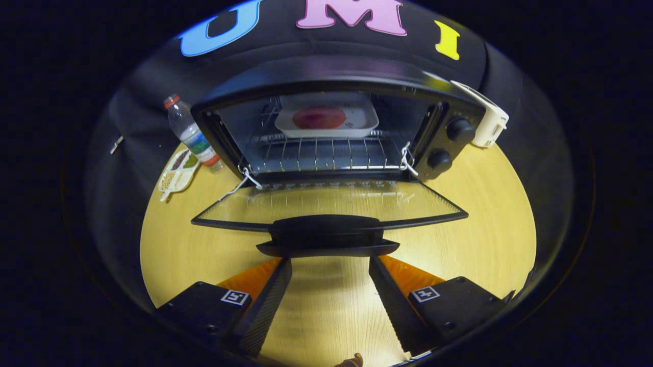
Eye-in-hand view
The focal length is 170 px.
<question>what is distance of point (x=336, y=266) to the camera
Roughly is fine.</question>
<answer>20 centimetres.</answer>
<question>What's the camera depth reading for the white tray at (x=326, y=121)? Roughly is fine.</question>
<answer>26 centimetres.</answer>
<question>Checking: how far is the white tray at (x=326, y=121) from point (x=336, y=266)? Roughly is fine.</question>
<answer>25 centimetres.</answer>
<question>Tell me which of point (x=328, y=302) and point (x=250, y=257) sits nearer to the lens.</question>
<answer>Point (x=328, y=302).</answer>
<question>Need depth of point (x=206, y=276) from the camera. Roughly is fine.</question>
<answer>17 centimetres.</answer>
